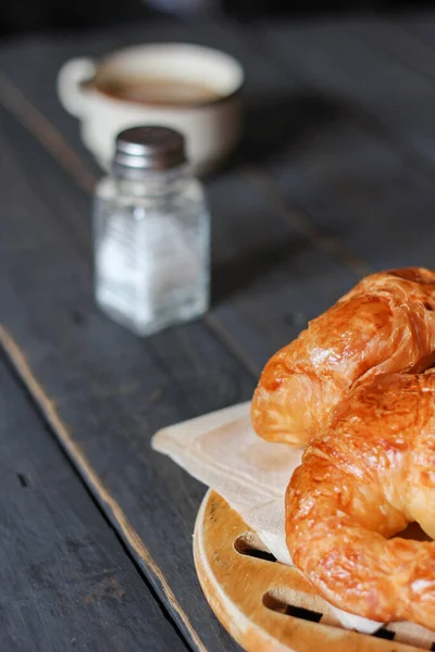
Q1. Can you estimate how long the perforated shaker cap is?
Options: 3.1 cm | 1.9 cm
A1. 3.1 cm

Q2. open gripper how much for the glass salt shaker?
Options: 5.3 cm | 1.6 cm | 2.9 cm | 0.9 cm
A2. 5.3 cm

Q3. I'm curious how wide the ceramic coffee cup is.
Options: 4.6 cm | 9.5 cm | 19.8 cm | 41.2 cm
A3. 9.5 cm

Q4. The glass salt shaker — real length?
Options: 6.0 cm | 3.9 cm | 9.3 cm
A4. 9.3 cm

